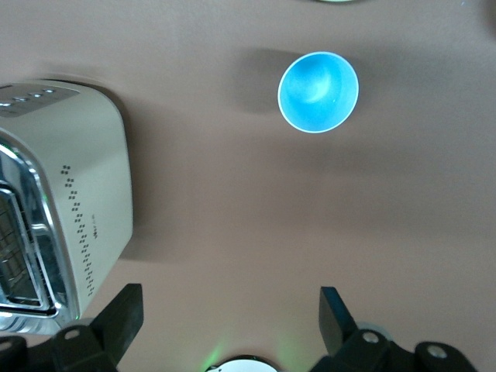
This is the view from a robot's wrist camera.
If the toaster slid straight toward the gripper, which way would it move across this image, left or right?
Answer: right
Trading the positions of the toaster and the blue cup, which of them, the blue cup or the toaster, moves to the right?
Answer: the toaster
If y counts upward from the bottom of the image, does min(y of the blue cup, y of the toaster) equal the y of the blue cup?
Answer: no
When packing items in order from the camera's right side to its left side, would the gripper be packed after the blue cup?
Answer: yes
